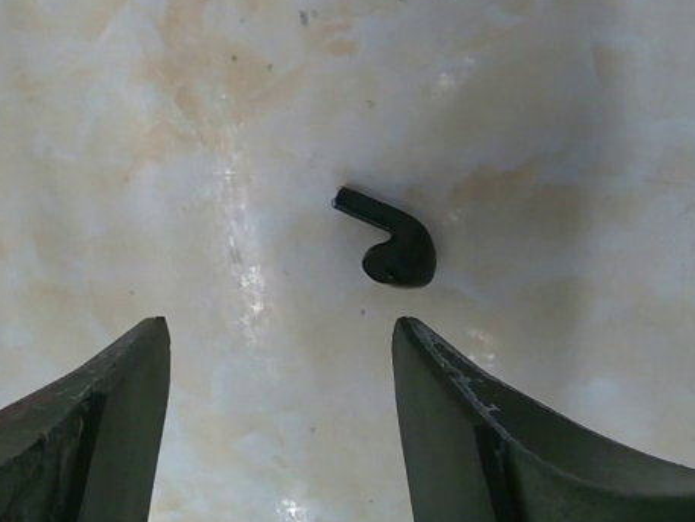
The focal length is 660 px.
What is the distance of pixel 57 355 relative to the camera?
22.6 centimetres

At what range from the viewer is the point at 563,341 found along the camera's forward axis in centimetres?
16.2

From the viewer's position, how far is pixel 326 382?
0.189 metres

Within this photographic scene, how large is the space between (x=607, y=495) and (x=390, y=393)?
130 millimetres

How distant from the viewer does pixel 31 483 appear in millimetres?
68

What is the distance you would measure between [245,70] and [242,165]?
25mm

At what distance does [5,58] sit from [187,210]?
0.077 metres

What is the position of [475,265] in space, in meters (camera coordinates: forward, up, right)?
(0.163, -0.001, 0.031)

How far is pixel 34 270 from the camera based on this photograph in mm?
217

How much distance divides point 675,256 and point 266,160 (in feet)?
0.327

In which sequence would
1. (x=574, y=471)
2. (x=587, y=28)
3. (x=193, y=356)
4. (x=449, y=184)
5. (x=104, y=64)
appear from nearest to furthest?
1. (x=574, y=471)
2. (x=587, y=28)
3. (x=449, y=184)
4. (x=104, y=64)
5. (x=193, y=356)

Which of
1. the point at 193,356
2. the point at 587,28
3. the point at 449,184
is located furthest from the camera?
the point at 193,356

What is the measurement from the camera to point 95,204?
0.199m

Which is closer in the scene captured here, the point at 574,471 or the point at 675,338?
the point at 574,471

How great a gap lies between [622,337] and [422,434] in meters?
0.064

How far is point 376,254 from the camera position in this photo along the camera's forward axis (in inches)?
6.69

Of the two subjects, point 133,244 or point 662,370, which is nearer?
point 662,370

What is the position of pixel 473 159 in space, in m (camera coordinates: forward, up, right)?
(0.155, 0.024, 0.029)

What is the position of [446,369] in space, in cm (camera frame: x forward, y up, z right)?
(11.2, -1.8, 1.6)

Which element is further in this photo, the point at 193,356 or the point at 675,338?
the point at 193,356

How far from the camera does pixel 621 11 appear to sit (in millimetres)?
136

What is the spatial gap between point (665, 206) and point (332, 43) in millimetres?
83

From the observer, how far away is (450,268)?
166mm
